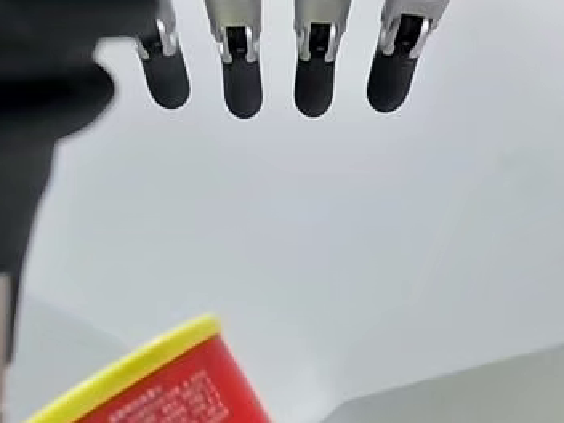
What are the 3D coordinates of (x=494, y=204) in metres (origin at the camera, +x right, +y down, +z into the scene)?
(0.446, -0.016, 1.072)

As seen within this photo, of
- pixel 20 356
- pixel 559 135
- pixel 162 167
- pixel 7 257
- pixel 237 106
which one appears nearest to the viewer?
pixel 7 257

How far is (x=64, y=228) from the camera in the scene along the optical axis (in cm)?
65.1

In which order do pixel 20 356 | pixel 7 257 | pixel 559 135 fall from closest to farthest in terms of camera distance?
pixel 7 257, pixel 20 356, pixel 559 135

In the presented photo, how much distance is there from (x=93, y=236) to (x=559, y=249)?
3.142 ft

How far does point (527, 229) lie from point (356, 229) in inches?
17.52

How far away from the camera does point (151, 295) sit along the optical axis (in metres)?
0.667

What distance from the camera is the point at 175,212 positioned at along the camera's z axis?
2.392ft

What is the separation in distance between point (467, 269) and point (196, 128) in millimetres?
566

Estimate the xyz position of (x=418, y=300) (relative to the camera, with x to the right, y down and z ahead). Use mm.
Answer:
(236, 153, 881)

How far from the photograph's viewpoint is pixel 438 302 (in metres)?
0.901

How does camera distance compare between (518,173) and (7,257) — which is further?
(518,173)

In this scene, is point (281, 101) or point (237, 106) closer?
point (237, 106)

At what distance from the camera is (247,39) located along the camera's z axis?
15.2 centimetres

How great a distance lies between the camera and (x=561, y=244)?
111.3 centimetres

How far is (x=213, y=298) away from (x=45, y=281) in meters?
0.217

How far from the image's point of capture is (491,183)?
1094 mm

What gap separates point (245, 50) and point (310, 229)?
0.682 meters

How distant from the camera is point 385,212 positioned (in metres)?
0.925

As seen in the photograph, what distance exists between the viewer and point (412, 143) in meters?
1.031

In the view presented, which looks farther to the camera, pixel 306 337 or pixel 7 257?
pixel 306 337

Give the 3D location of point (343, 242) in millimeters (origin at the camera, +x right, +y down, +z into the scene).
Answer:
(104, 52, 854)

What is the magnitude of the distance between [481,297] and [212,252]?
1.734 feet
